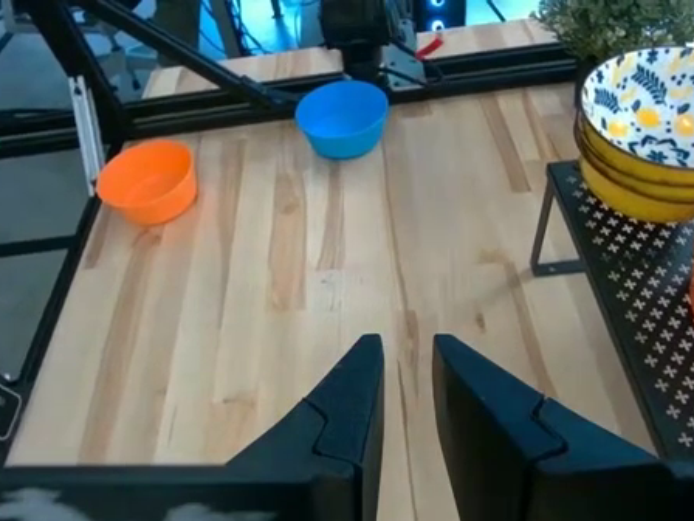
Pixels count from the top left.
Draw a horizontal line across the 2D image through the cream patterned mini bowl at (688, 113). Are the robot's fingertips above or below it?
below
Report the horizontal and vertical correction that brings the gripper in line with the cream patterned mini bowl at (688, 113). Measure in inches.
8.4 inches right; 1.6 inches up
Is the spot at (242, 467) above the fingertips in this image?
no
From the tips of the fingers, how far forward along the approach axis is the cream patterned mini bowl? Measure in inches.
10.9 inches
